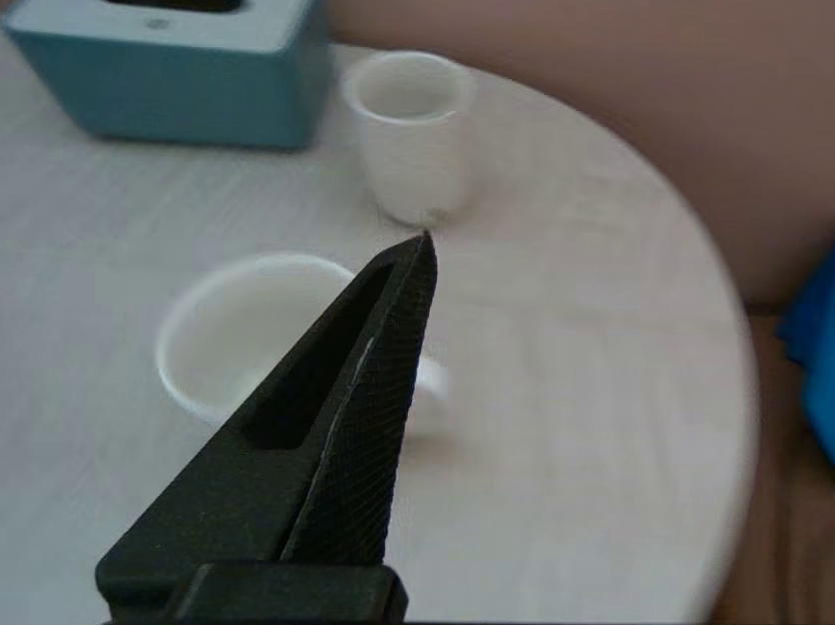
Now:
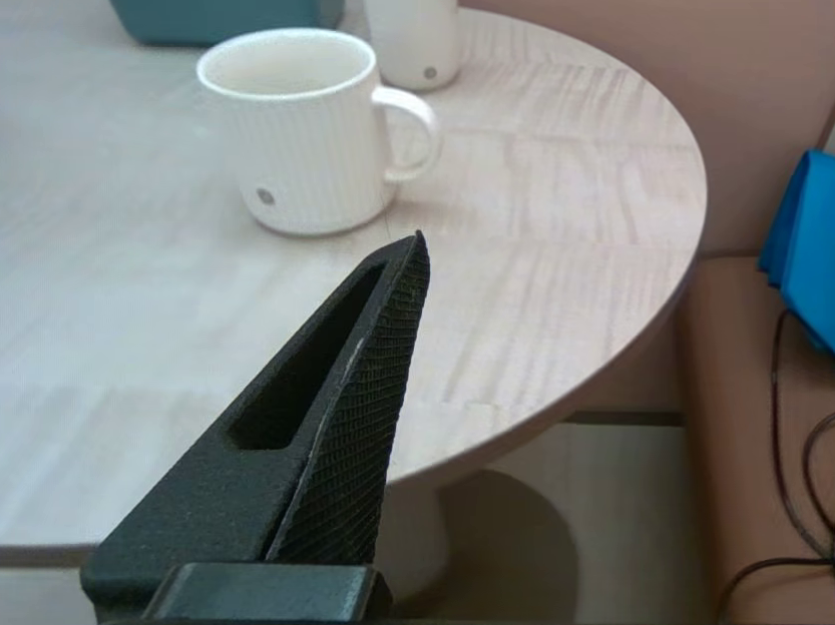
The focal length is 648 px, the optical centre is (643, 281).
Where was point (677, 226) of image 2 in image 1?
[714, 474]
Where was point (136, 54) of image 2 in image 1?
[89, 153]
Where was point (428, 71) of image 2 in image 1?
[433, 211]
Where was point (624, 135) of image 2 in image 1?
[657, 308]
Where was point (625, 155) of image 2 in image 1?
[658, 345]
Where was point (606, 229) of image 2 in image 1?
[636, 477]
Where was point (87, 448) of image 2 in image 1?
out of view
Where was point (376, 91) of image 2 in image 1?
hidden
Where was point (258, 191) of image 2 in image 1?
hidden
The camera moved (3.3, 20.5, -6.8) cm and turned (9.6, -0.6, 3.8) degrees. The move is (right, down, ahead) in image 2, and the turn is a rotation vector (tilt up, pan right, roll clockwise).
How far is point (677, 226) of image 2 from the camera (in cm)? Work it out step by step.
Match in image 1: (714, 474)
Lens distortion: small
With the camera's turn undone = (714, 474) rotated by (-9.6, 0.6, -3.8) degrees = (743, 594)
Shift in y = 594 - 226 = 368 px
Pixels from centre = 594 - 281 = 313 px
Depth = (focal length * move down - pixels from centre * move ahead) / shift = (648 * 20.5 - 313 * (-6.8)) / 368 = (13284 - (-2128.4)) / 368 = 15412.4 / 368 = 41.9 cm
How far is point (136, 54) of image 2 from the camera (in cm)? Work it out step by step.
Match in image 1: (89, 153)
Lens distortion: too large to triangulate
Estimated depth ≈ 53.8 cm
